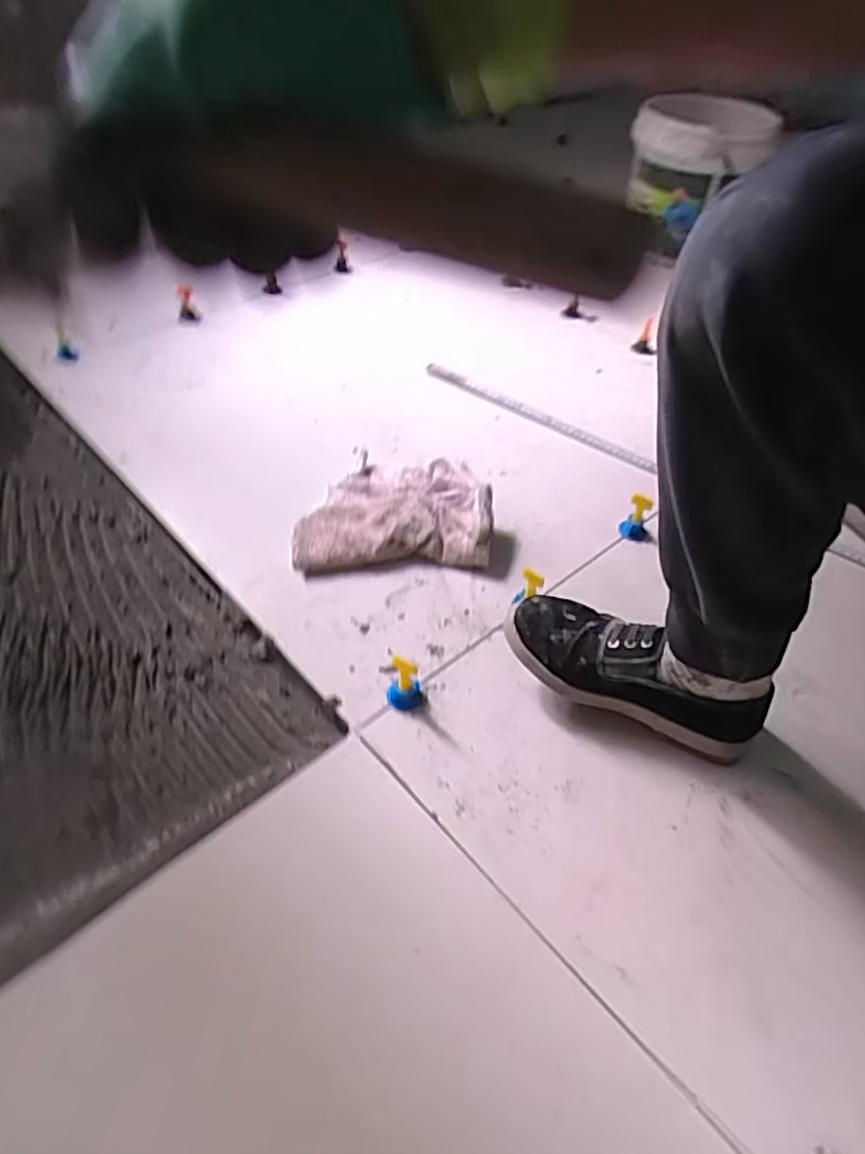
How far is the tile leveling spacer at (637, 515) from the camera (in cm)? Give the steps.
Endpoints: (636, 492), (634, 542)
Physical size ≈ 5.9 cm
Size in the image = sqrt((636 - 634)^2 + (542 - 492)^2) = 50 px
Focal length ≈ 680 px
Distance from the camera = focal length * physical size / size in the image = 680 * 5.9 / 50 = 80.2 cm
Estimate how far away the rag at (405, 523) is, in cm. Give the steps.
Endpoints: (294, 524), (494, 518)
Physical size ≈ 23.6 cm
Size in the image = sqrt((494 - 294)^2 + (524 - 518)^2) = 200 px
Distance from the camera = focal length * physical size / size in the image = 680 * 23.6 / 200 = 80.2 cm
